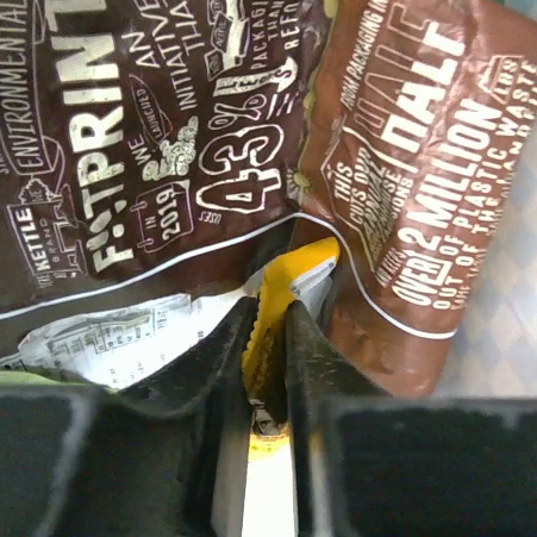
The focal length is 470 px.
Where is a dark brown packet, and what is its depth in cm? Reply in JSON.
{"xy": [448, 150], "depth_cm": 10.9}
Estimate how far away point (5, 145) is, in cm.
8.6
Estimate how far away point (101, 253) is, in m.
0.116
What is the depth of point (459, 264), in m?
0.123
